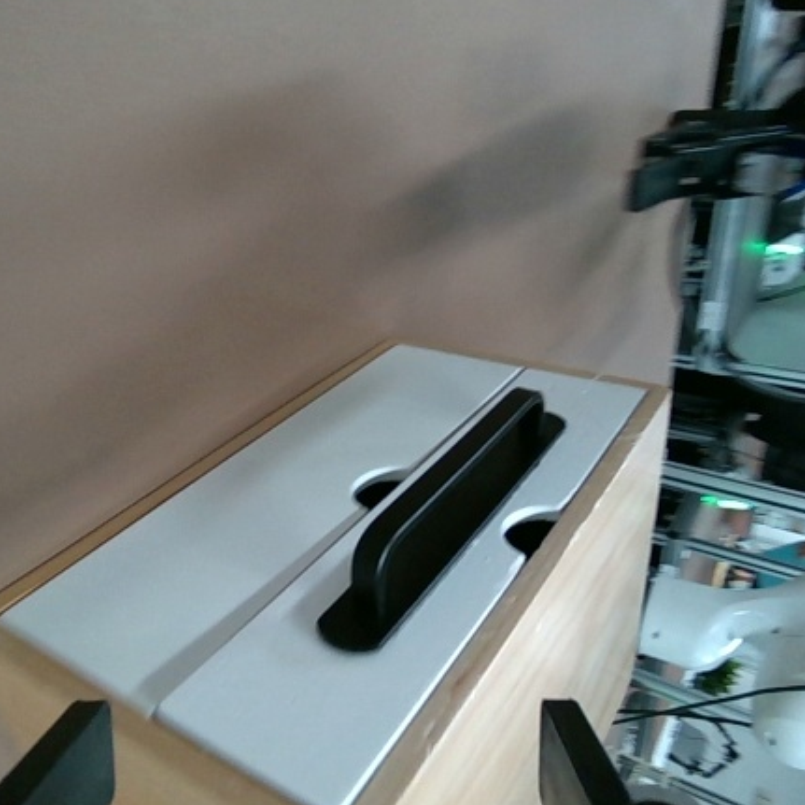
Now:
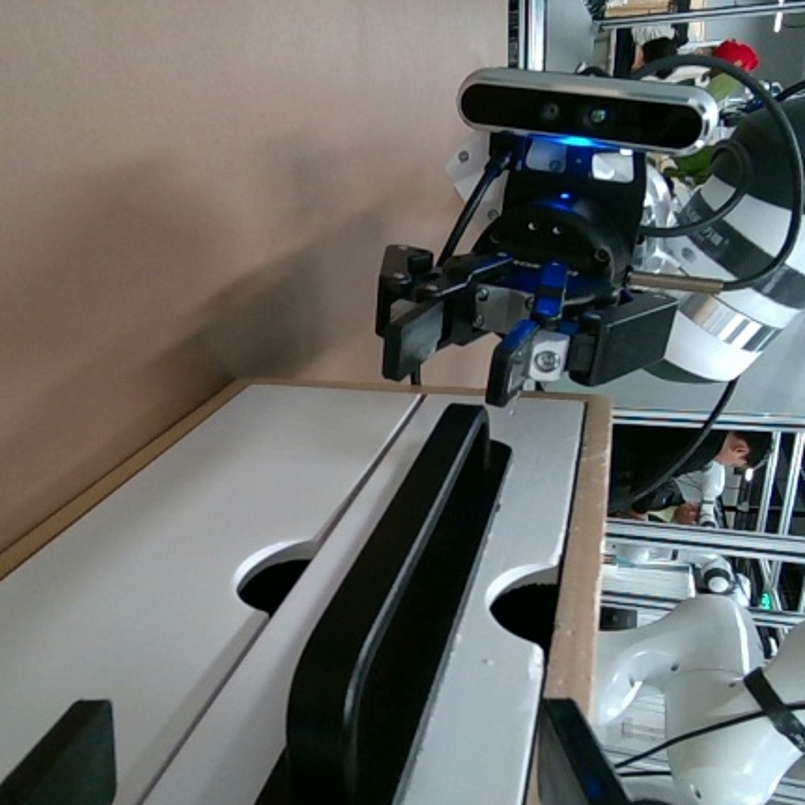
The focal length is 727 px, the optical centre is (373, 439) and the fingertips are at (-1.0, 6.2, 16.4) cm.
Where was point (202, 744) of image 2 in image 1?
[313, 573]
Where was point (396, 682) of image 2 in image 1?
[426, 558]
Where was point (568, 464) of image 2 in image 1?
[606, 439]
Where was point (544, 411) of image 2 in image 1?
[610, 395]
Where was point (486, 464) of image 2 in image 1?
[540, 431]
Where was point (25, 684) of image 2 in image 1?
[225, 526]
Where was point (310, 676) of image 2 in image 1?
[367, 541]
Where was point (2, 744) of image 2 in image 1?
[211, 555]
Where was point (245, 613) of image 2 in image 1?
[355, 507]
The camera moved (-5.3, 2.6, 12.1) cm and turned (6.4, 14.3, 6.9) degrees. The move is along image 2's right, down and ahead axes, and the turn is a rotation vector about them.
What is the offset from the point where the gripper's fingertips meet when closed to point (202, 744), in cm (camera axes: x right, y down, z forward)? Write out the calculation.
In image 1: (313, 573)
Lens distortion: small
Corrected for the turn = (313, 573) rotated by (-6.4, -14.3, -6.9) degrees = (142, 687)
Parallax in x = 142 - 202 = -60 px
Pixels from centre = 142 - 373 = -231 px
Depth = (focal length · move right - pixels from centre · move ahead) / parallax = (727 · (-5.3) - (-231) · 12.1) / (-60) = (-3853.1 - (-2795.1)) / (-60) = -1058 / (-60) = 17.6 cm
Right of the camera = (x - centre x) · depth / focal length = (202 - 373) · 17.6 / 727 = -4.1 cm
Down from the camera = (y - centre y) · depth / focal length = (744 - 439) · 17.6 / 727 = 7.4 cm
Offset = (right, down, depth) - fingertips = (-4.1, 7.4, 17.6) - (-1.0, 6.2, 16.4) = (-3.1, 1.2, 1.2) cm
Between the fingers? maybe
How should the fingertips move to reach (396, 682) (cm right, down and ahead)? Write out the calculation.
In image 1: (426, 558)
Lens distortion: small
Corrected for the turn = (426, 558) rotated by (-6.4, -14.3, -6.9) degrees = (262, 649)
Parallax in x = 262 - 396 = -134 px
Pixels from centre = 262 - 373 = -111 px
Depth = (focal length · move right - pixels from centre · move ahead) / parallax = (727 · (-5.3) - (-111) · 12.1) / (-134) = (-3853.1 - (-1343.1)) / (-134) = -2510 / (-134) = 18.7 cm
Right of the camera = (x - centre x) · depth / focal length = (396 - 373) · 18.7 / 727 = 0.6 cm
Down from the camera = (y - centre y) · depth / focal length = (682 - 439) · 18.7 / 727 = 6.3 cm
Offset = (right, down, depth) - fingertips = (0.6, 6.3, 18.7) - (-1.0, 6.2, 16.4) = (1.6, 0.1, 2.3) cm
Between the fingers? no
